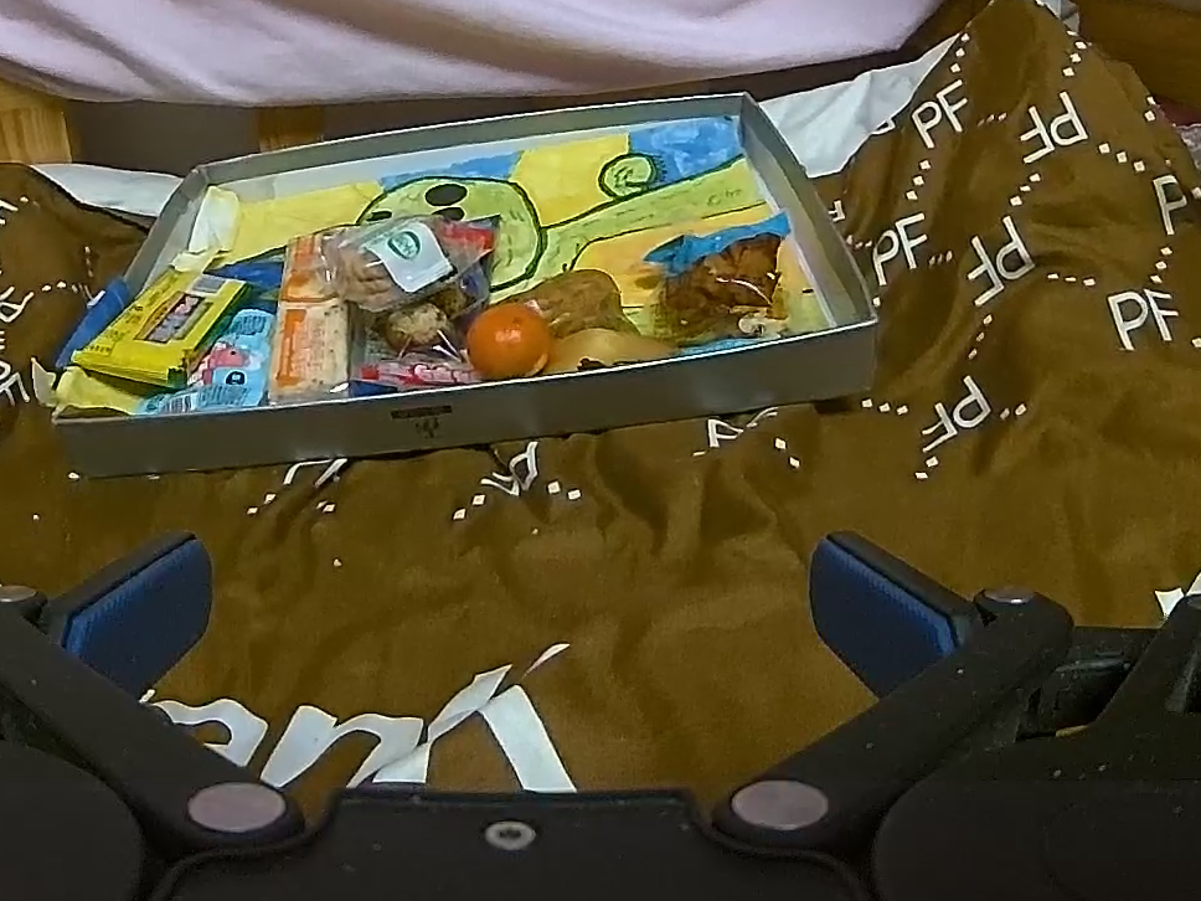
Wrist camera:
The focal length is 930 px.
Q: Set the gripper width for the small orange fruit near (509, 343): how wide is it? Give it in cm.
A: 3.5 cm
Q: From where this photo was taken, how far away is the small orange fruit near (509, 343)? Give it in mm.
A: 364 mm
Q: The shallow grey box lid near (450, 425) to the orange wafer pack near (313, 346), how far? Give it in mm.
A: 76 mm
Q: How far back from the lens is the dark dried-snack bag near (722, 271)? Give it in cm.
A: 39.7 cm
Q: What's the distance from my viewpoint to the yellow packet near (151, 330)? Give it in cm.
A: 42.1 cm
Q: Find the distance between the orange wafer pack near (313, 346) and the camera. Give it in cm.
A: 39.6 cm
